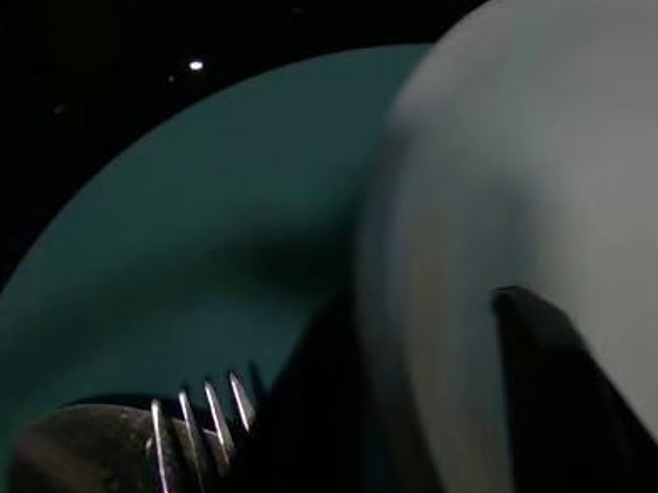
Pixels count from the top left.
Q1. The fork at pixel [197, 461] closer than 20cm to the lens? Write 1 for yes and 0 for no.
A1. 1

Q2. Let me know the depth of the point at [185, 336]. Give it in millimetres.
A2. Looks like 146mm.

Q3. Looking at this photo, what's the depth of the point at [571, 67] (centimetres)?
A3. Around 13.2cm.

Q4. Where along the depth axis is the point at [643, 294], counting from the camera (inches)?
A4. 5.6in, roughly.

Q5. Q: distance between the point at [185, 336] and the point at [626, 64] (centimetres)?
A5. Roughly 10.8cm in a straight line.

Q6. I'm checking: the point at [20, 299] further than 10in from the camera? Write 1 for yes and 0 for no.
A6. 0

